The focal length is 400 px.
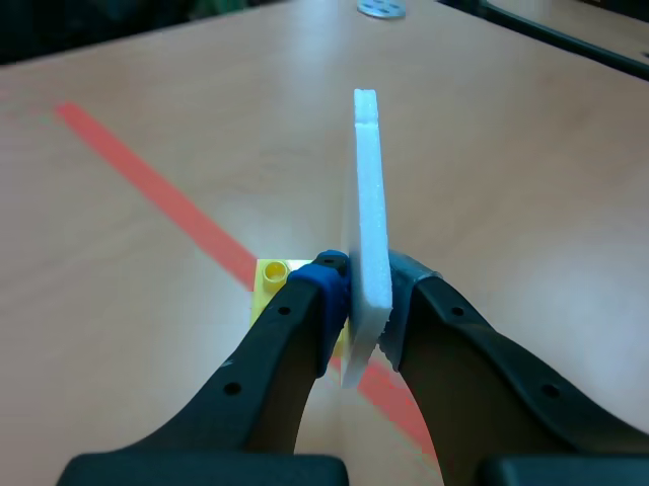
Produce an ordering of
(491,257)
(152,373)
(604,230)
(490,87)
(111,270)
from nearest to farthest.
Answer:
(152,373)
(111,270)
(491,257)
(604,230)
(490,87)

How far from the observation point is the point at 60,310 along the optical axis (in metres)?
0.217

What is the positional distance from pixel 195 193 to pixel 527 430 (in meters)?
0.264

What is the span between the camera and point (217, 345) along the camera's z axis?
21.4 centimetres

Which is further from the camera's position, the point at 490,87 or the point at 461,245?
the point at 490,87

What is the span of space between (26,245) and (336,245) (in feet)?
0.628

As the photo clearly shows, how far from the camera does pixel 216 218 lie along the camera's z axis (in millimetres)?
271

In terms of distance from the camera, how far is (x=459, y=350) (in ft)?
0.267

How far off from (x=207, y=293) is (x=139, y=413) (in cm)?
7.2

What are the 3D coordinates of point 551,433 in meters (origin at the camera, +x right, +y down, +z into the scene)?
(0.032, 0.027, 0.057)

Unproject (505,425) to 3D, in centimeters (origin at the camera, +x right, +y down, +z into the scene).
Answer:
(3.0, 3.0, 6.8)

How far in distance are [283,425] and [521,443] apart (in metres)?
0.043

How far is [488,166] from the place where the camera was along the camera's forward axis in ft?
1.116

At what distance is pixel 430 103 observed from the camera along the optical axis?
39.7 centimetres

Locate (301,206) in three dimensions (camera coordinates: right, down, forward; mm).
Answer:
(-19, -32, 287)

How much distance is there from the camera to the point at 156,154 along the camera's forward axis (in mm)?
307

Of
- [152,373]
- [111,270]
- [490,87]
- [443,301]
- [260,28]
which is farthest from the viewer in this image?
[260,28]

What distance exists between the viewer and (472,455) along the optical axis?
7.8cm

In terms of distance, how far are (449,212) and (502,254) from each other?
0.049 meters

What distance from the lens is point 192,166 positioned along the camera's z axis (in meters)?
0.302

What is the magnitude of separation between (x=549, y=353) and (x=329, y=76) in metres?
0.326

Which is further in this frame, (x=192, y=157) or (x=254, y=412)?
(x=192, y=157)

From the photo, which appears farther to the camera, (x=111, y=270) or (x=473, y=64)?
(x=473, y=64)
